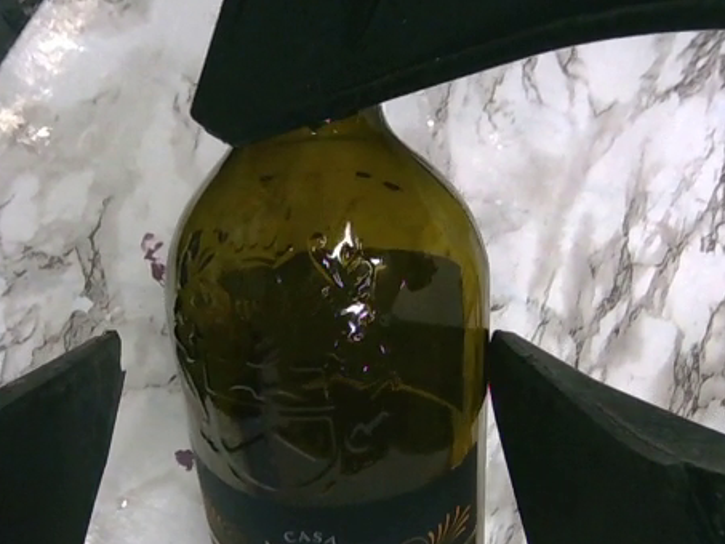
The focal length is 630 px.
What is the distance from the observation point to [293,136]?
0.12 metres

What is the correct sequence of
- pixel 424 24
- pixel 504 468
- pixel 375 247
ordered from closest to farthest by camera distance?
pixel 424 24 → pixel 375 247 → pixel 504 468

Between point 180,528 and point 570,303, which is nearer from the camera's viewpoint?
point 180,528

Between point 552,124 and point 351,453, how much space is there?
260 millimetres

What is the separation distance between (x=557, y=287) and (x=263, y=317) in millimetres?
248

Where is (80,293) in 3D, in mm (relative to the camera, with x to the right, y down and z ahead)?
(-113, 9, 244)

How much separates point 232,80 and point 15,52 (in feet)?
0.58

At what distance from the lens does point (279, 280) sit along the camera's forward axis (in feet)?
0.37

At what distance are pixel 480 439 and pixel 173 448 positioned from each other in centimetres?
15.7

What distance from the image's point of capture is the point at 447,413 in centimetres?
13.0

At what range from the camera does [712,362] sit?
372 mm

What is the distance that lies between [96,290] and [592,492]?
210mm

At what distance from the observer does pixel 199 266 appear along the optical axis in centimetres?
11.9

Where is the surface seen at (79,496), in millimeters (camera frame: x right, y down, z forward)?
(-56, 45, 121)

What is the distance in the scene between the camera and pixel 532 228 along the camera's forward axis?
1.070ft

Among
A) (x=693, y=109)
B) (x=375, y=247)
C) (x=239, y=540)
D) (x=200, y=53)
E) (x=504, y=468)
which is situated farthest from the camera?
(x=693, y=109)

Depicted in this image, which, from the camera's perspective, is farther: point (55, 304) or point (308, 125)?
point (55, 304)

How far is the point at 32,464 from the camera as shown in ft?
0.34

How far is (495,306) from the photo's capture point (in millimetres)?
317

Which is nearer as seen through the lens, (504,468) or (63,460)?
(63,460)

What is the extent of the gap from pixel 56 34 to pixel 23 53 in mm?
15

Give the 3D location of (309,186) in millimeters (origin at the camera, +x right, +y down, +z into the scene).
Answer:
(-10, -16, 115)

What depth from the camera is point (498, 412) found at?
0.14m
